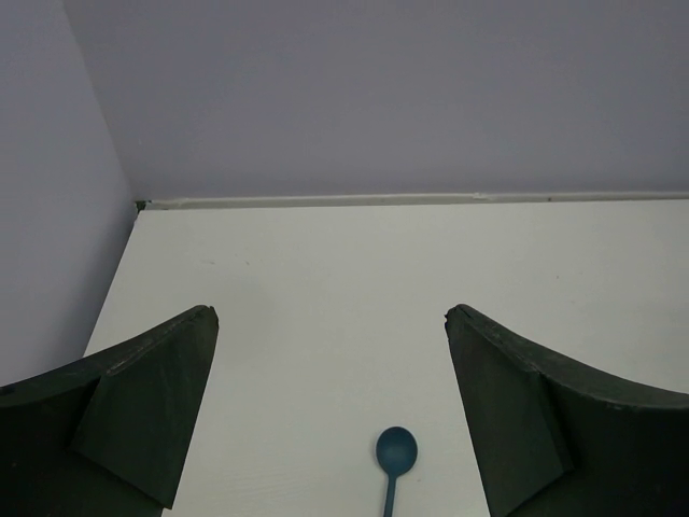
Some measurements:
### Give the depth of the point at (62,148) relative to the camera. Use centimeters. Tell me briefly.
The point at (62,148) lies at roughly 51.5 cm from the camera.

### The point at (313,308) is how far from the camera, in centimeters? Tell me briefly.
The distance between the lens and the point at (313,308) is 56.0 cm.

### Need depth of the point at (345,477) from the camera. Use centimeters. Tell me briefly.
In this image, the depth of the point at (345,477) is roughly 40.7 cm.

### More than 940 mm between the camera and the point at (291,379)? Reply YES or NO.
NO

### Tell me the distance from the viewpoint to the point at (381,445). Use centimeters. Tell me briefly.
The distance from the camera to the point at (381,445) is 42.5 cm.

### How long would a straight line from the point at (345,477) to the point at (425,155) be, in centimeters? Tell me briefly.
The distance separating the point at (345,477) and the point at (425,155) is roughly 54.2 cm.

